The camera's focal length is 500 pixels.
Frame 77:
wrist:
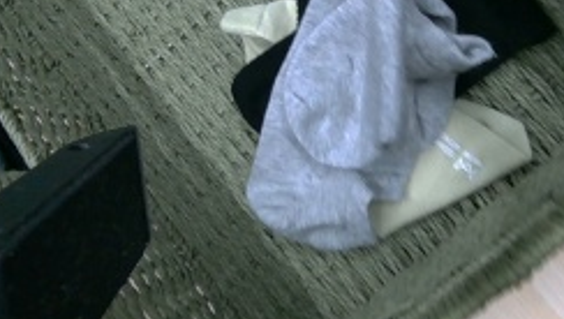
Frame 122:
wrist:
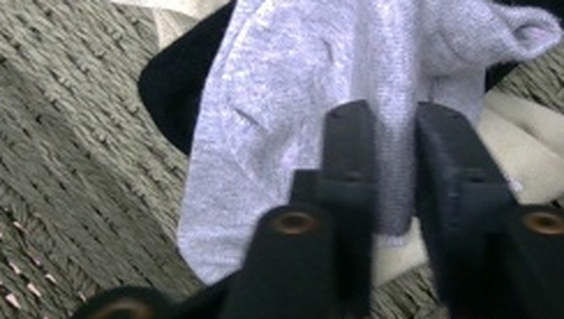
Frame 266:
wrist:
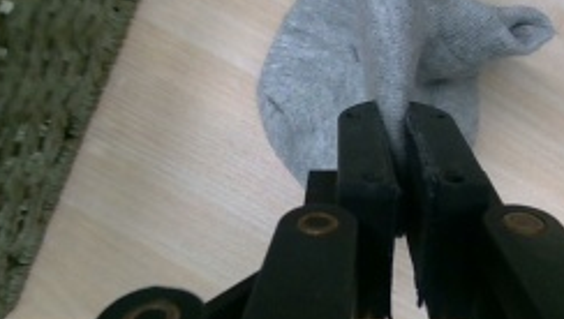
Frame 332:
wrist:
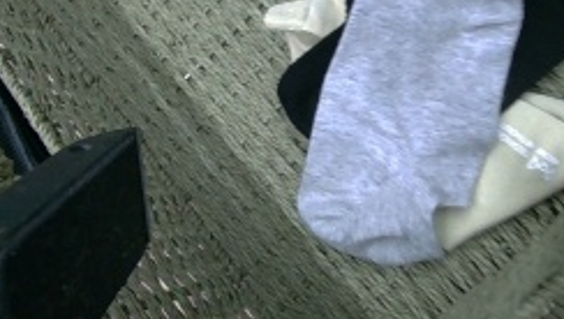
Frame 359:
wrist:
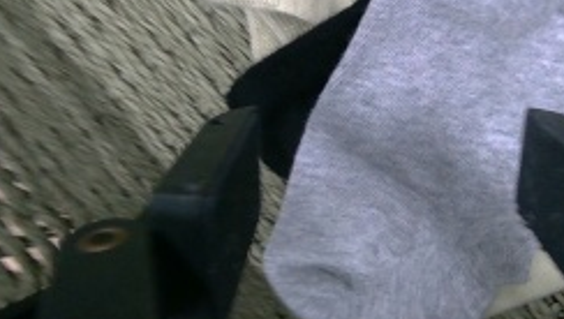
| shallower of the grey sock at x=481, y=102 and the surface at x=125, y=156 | the grey sock at x=481, y=102 |
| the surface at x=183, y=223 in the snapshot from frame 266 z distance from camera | 8.0 inches |
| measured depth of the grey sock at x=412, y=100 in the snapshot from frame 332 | 8.3 inches |
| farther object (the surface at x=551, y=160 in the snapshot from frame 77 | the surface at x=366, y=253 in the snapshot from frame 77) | the surface at x=366, y=253 in the snapshot from frame 77 |
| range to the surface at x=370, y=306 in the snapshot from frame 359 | 5.8 inches |
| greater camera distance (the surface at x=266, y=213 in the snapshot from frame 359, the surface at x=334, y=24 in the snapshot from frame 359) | the surface at x=266, y=213 in the snapshot from frame 359 |
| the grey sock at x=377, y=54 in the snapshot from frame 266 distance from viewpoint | 4.3 inches |
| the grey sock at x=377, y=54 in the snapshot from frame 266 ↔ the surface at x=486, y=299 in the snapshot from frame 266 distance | 2.3 inches |
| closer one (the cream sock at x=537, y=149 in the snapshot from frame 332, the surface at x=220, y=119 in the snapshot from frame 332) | the cream sock at x=537, y=149 in the snapshot from frame 332 |
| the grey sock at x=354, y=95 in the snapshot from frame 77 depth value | 9.0 inches |
